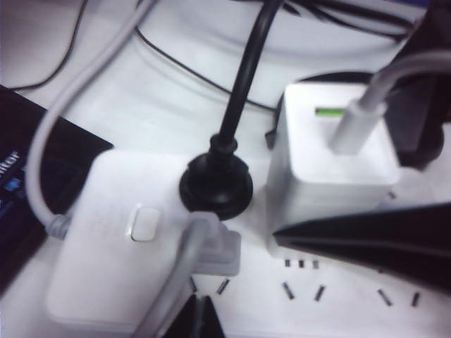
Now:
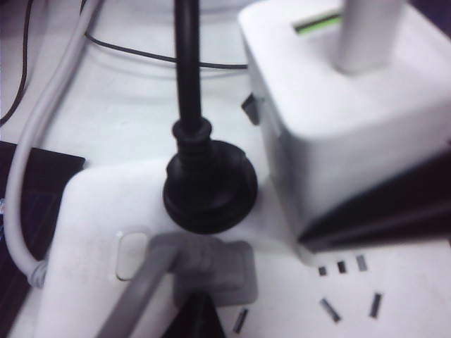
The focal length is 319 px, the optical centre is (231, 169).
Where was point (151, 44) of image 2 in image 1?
[191, 57]
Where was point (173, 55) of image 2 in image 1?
[207, 74]
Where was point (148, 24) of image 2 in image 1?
[192, 38]
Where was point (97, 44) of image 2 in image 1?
[143, 41]
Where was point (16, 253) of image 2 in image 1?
[37, 206]
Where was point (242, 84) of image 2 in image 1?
[260, 118]
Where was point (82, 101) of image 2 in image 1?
[118, 89]
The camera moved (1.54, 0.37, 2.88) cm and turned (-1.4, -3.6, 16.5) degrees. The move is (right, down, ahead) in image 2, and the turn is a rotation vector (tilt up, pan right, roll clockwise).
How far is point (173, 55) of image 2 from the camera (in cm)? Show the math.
Same point in image 1: (207, 74)
Lens distortion: small
Corrected for the turn = (207, 74) rotated by (1.4, 3.6, -16.5) degrees = (200, 74)
Parallax in x = 200 - 173 = 27 px
Pixels from centre = 200 - 231 = -31 px
Depth = (focal length * move right - pixels from centre * move ahead) / parallax = (319 * 1.54 - (-31) * 2.88) / 27 = (491.26 - (-89.28)) / 27 = 580.54 / 27 = 21.5 cm
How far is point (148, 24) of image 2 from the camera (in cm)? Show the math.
Same point in image 1: (192, 38)
Lens distortion: small
Corrected for the turn = (192, 38) rotated by (1.4, 3.6, -16.5) degrees = (175, 44)
Parallax in x = 175 - 148 = 27 px
Pixels from centre = 175 - 231 = -56 px
Depth = (focal length * move right - pixels from centre * move ahead) / parallax = (319 * 1.54 - (-56) * 2.88) / 27 = (491.26 - (-161.28)) / 27 = 652.54 / 27 = 24.2 cm
